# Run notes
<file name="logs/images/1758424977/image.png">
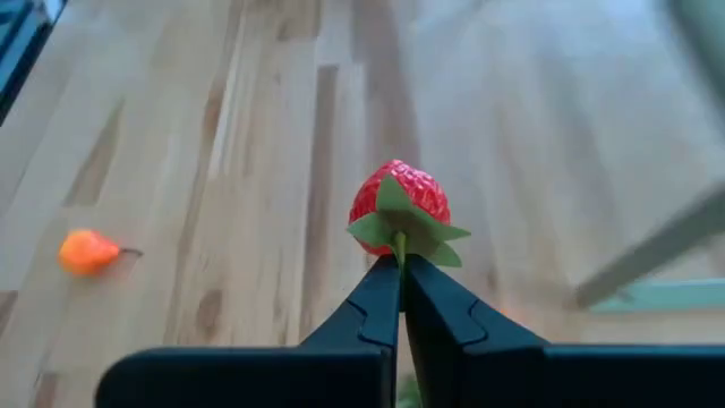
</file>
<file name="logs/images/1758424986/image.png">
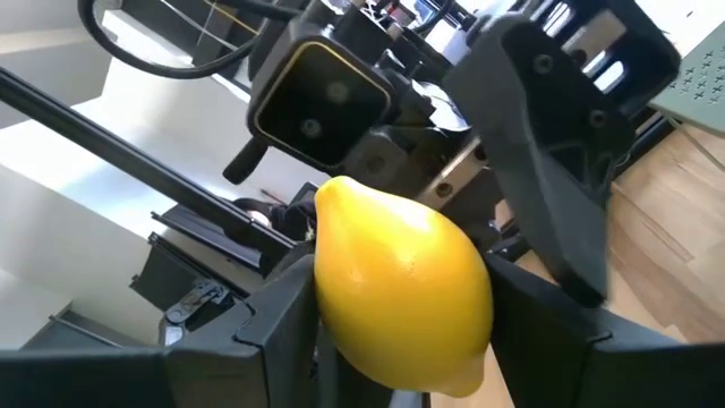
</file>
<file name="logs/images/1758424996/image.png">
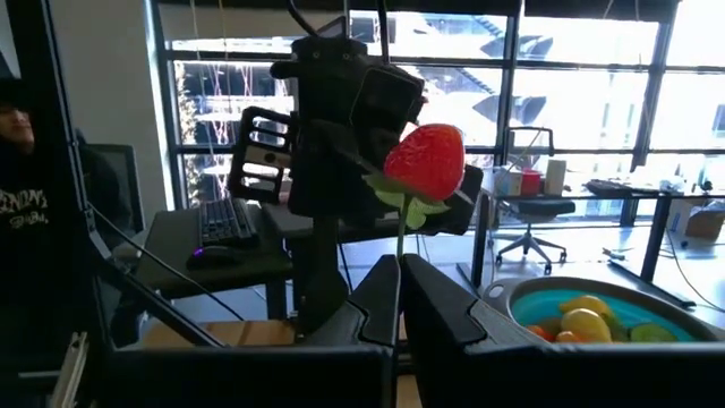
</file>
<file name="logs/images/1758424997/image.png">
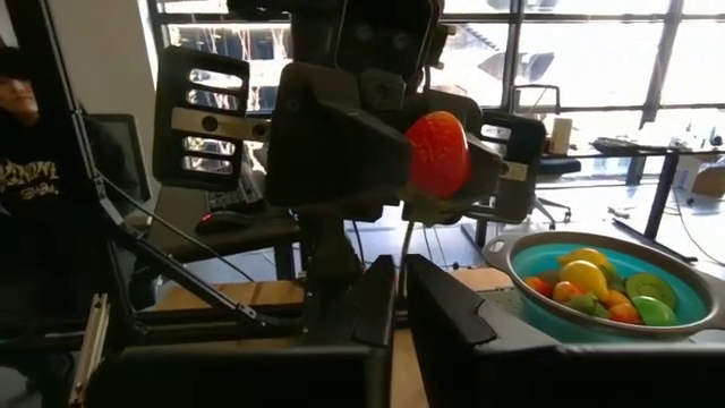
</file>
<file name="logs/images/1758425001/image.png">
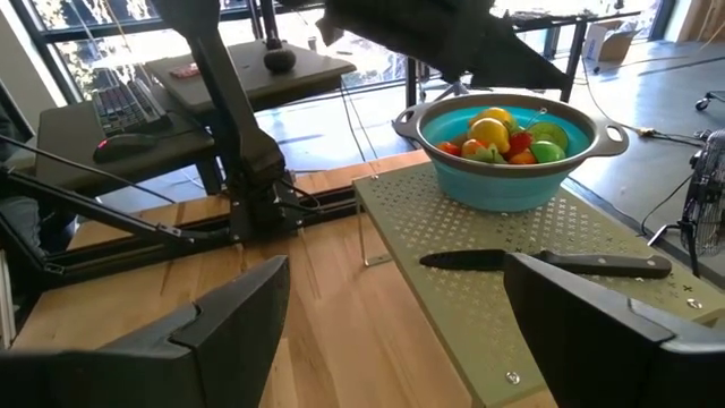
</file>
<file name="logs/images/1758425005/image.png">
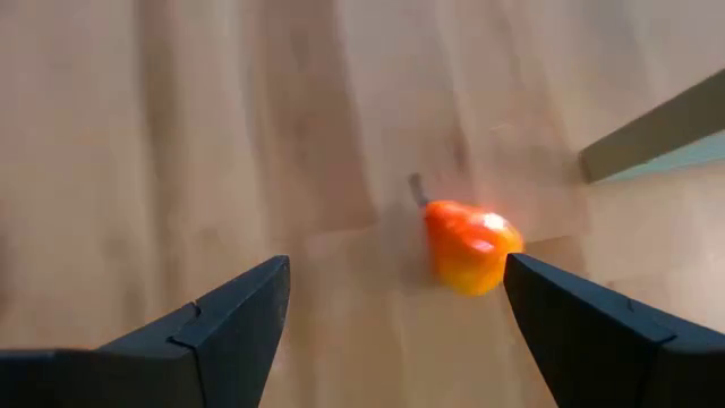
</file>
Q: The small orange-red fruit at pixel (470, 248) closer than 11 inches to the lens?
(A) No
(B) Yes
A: B
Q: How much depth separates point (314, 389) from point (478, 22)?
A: 1.1 inches
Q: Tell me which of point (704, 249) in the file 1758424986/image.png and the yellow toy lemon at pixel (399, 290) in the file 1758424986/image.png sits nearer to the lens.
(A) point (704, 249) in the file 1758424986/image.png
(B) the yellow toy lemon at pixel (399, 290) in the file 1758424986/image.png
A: B
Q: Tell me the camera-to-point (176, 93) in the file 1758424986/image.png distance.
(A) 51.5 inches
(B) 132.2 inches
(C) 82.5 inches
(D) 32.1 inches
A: B
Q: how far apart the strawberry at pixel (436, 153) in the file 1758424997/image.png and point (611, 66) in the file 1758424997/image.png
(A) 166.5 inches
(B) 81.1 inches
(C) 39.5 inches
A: A
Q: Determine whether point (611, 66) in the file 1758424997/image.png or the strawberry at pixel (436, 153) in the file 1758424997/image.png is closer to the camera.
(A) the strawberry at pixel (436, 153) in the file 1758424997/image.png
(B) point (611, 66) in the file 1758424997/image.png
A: A
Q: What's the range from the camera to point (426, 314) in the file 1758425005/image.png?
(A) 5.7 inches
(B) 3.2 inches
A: A
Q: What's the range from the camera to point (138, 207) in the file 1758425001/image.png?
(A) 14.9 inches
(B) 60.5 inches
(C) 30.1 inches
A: C
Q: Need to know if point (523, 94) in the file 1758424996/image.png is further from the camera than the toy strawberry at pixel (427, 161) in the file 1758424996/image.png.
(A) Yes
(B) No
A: A
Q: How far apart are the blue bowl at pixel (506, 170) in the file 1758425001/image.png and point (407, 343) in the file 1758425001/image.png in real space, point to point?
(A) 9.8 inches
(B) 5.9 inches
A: A
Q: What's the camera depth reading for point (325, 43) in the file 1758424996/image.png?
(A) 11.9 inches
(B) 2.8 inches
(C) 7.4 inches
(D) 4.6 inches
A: A
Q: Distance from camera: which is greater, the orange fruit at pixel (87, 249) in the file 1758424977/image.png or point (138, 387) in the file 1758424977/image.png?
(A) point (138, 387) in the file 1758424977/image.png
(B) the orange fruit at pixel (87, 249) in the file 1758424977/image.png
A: B
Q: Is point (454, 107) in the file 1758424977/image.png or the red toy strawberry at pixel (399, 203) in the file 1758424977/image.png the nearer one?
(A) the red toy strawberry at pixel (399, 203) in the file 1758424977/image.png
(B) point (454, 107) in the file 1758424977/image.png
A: A
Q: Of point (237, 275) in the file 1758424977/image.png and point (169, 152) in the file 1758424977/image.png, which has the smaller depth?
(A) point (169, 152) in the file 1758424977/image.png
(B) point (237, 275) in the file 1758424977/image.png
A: B
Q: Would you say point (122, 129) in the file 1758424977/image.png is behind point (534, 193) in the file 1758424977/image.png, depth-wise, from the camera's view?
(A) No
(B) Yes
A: B
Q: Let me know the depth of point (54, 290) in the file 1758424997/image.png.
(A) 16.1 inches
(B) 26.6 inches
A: B
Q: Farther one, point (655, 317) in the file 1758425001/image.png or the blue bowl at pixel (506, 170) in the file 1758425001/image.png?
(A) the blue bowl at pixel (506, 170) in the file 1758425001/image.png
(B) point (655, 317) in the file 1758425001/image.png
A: A
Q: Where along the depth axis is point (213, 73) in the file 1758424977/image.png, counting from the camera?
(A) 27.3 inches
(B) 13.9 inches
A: B
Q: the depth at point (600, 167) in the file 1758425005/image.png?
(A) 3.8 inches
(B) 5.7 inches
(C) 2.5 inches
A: B
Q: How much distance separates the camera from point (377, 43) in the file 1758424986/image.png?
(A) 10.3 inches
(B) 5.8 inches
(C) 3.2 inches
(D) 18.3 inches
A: B
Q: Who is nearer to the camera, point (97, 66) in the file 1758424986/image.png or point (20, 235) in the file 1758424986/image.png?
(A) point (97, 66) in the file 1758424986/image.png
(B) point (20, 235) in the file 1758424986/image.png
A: B
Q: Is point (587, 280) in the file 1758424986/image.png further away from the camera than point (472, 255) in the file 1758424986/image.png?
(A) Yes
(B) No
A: B
